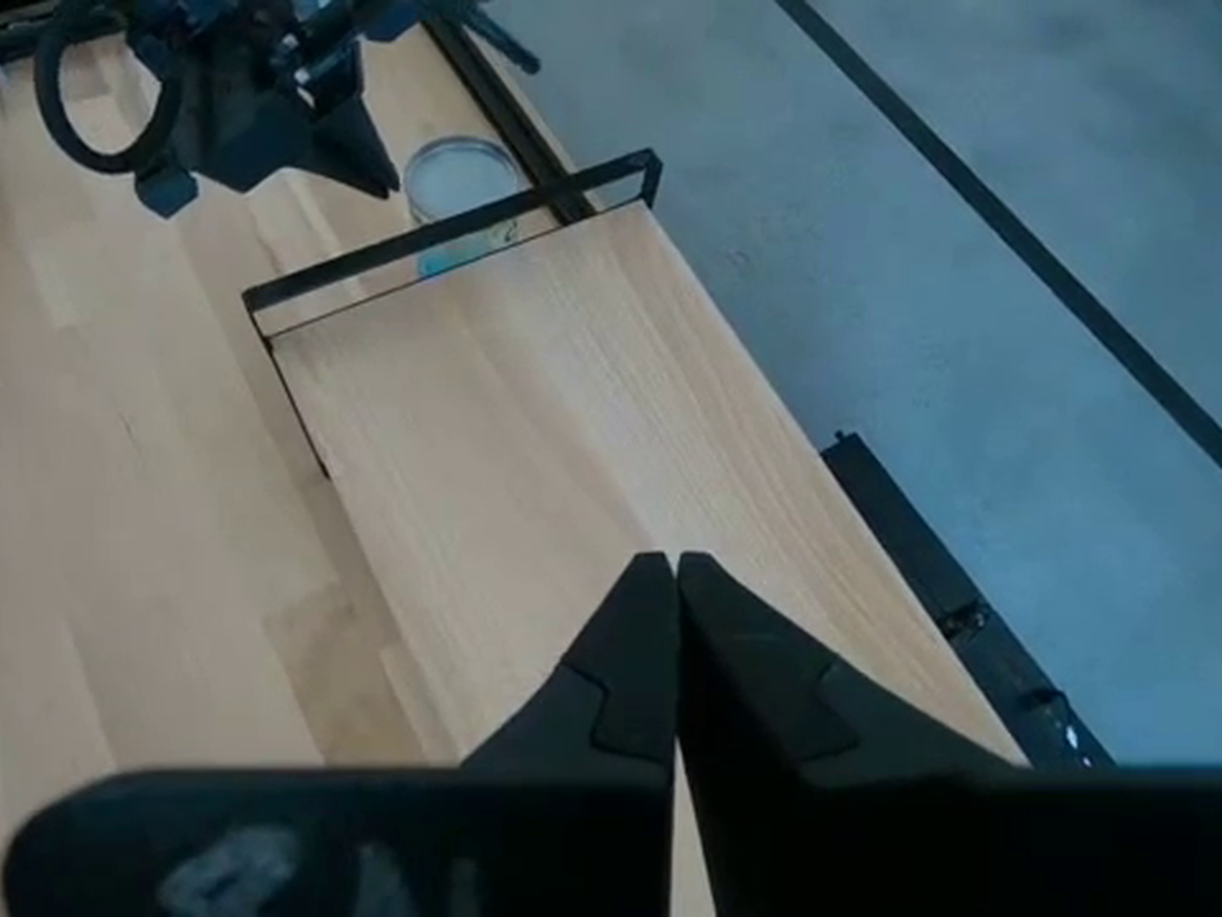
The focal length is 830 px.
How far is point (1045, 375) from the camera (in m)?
1.595
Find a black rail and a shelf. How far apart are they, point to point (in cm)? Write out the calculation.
Black rail: pixel (456, 225), depth ≈ 36.5 cm
Shelf: pixel (533, 411), depth ≈ 36.4 cm
Difference across the image ≈ 8.9 cm
Depth difference = 36.5 - 36.4 = 0.1 cm
Distance = sqrt(difference across the image^2 + depth difference^2) = sqrt(8.9^2 + 0.1^2) = 8.9 cm
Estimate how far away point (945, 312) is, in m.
1.638
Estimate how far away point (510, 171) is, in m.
0.496
